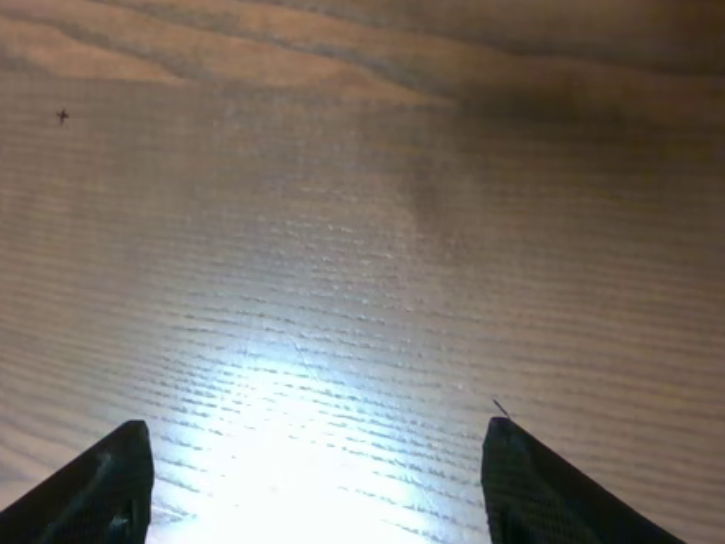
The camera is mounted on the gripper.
### What's the camera depth reading for pixel <604, 484>? (in m) Tell me briefly.
Looks like 0.199 metres.

### how far away is pixel <319, 140> from the camera in this shot
(in m) Answer in a sentence.
The camera is 0.202 metres from pixel <319, 140>.

### How far away does pixel <479, 419> sit from the point where this was shot? (in m) Tell me briefly.
0.202 metres.

### Pixel <724, 63> closer than 0.1 metres to the lens? Write 1 for yes and 0 for no.
0

### Tell me the distance from the viewpoint to pixel <350, 143>. (in m) Tell me briefly.
0.201 metres or so.

